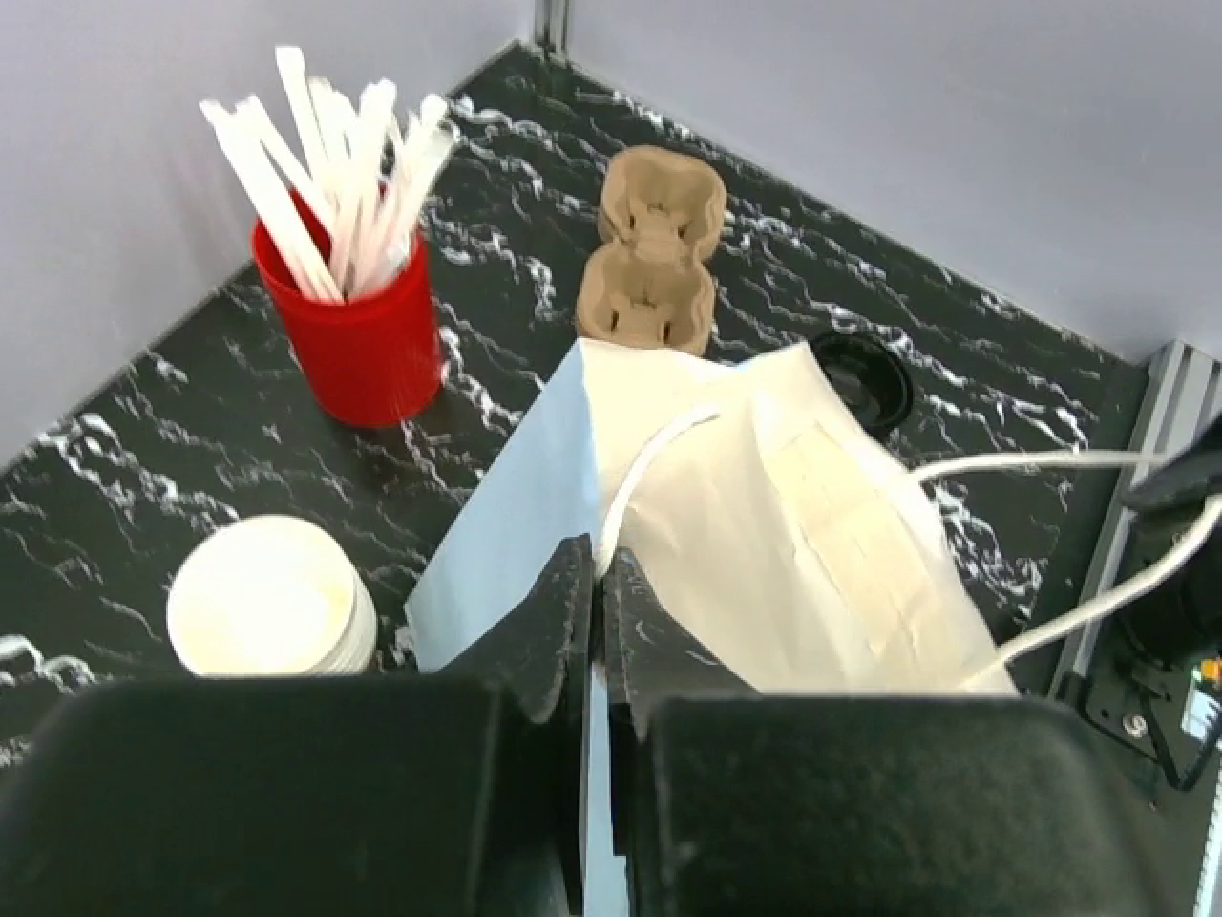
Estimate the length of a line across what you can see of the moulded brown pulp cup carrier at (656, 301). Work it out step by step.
Real span ≈ 10.6 cm
Opposite edges: (580, 285), (711, 313)
Span in pixels = √((711 - 580)² + (313 - 285)²) = 134 px
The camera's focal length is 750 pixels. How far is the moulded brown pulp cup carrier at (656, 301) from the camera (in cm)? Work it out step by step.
Distance from the camera = focal length · real span / span in pixels = 750 · 10.6 / 134 = 59.3 cm
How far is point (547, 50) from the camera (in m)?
0.827
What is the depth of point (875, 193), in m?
0.757
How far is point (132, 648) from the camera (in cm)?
49.4
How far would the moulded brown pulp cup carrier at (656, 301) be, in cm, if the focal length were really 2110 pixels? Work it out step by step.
Distance from the camera = focal length · real span / span in pixels = 2110 · 10.6 / 134 = 166.9 cm
